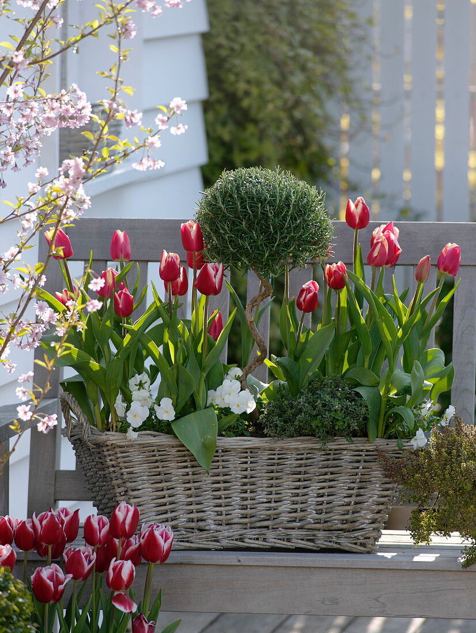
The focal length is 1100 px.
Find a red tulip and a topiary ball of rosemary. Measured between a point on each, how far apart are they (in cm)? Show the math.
Red tulip: at (49, 583), depth ≈ 160.0 cm
Topiary ball of rosemary: at (263, 220), depth ≈ 167.9 cm
Difference across the image ≈ 62.0 cm
Depth difference = 167.9 − 160.0 = 7.9 cm
Total distance = √(difference across the image² + depth difference²) = √(62.0² + 7.9²) = 62.5 cm
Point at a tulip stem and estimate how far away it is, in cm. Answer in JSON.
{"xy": [147, 588], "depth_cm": 167.1}
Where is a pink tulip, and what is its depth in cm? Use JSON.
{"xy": [156, 542], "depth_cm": 163.7}
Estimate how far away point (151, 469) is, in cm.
173.8
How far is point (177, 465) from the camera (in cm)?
173.8
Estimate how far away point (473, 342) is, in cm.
199.8
